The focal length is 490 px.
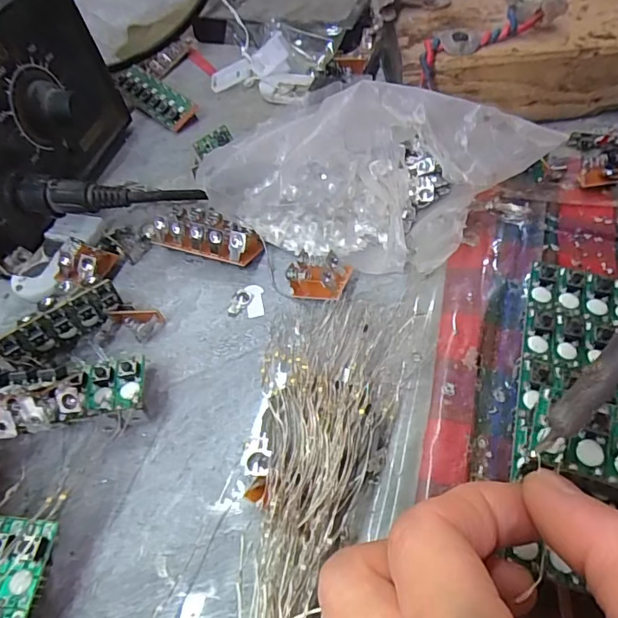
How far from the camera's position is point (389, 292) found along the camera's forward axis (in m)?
0.207

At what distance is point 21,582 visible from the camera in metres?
0.133

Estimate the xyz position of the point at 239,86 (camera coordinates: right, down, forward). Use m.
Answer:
(-0.044, -0.142, 0.311)

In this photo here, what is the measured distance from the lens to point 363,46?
32.8 cm

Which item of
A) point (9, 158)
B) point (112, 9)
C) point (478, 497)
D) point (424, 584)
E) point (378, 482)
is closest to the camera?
point (424, 584)

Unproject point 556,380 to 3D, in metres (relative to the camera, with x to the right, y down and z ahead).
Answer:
(0.081, 0.023, 0.158)

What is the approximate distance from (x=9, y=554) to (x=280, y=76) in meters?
0.280

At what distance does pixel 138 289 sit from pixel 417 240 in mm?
126

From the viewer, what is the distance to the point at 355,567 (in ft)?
0.350

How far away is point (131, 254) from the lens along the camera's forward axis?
22.7cm

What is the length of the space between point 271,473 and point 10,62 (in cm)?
20.6

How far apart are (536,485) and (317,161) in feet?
0.588

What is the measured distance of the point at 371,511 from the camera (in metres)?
0.154

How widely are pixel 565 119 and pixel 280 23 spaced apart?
0.196m

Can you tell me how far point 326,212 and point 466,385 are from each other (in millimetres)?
105

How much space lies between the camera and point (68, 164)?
0.248 meters

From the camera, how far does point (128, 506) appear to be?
15.9cm

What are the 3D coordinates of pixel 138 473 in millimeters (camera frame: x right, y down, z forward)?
(-58, 56, 166)

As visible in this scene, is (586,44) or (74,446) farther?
(586,44)

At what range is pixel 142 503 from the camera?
15.9cm

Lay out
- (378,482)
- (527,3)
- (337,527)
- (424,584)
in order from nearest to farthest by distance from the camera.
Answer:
1. (424,584)
2. (337,527)
3. (378,482)
4. (527,3)

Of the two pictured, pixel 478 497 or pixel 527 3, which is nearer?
pixel 478 497

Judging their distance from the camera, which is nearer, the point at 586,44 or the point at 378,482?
the point at 378,482
